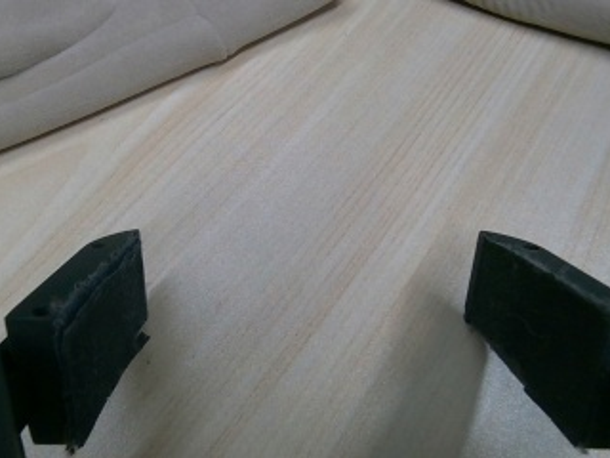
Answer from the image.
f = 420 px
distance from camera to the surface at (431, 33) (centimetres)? 15.9 centimetres, roughly.
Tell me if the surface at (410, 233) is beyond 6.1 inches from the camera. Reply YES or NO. NO
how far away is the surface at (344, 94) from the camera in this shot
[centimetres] It's 14.2 centimetres away.
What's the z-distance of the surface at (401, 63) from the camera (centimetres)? Around 15.1 centimetres.
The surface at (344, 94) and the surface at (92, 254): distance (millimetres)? Approximately 100 millimetres.
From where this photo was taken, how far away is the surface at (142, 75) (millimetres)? Around 135 millimetres.
